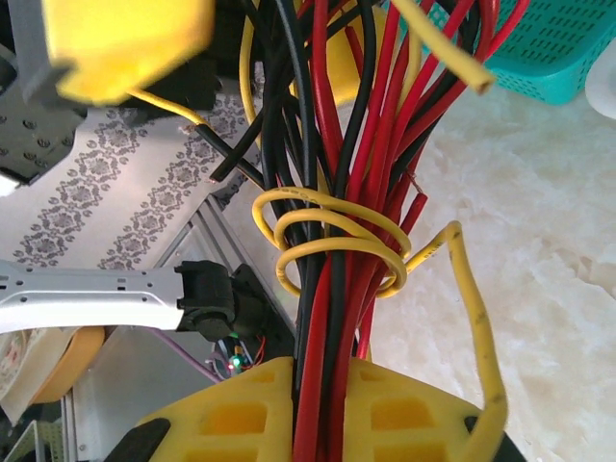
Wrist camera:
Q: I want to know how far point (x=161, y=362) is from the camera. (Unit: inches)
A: 27.0
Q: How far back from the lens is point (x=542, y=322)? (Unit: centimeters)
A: 34.6
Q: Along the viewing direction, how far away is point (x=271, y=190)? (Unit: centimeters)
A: 9.6
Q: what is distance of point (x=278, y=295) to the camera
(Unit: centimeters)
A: 55.9
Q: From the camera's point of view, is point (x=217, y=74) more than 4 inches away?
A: yes
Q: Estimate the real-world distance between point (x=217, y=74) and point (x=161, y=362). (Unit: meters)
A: 0.638
